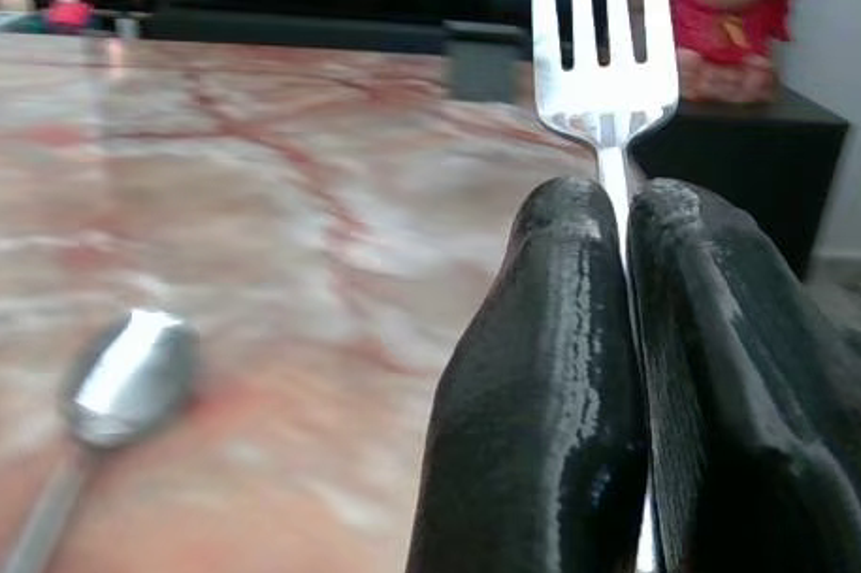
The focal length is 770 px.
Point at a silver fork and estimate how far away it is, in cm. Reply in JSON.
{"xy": [596, 102], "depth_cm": 12.3}
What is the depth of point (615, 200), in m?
0.111
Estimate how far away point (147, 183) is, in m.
0.445
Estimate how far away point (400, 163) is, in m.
0.505
